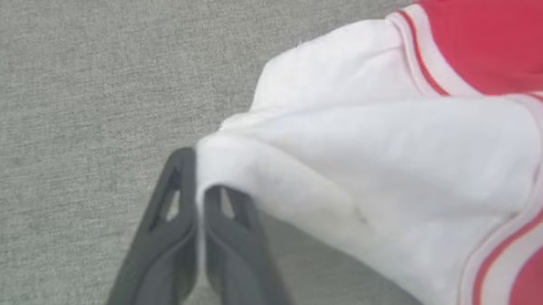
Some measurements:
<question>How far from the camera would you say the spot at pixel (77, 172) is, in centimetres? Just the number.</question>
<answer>16.7</answer>
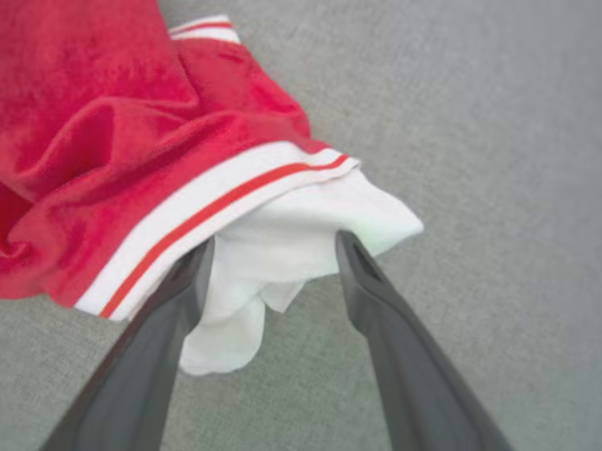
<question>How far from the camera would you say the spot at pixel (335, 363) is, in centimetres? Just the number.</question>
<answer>15.1</answer>
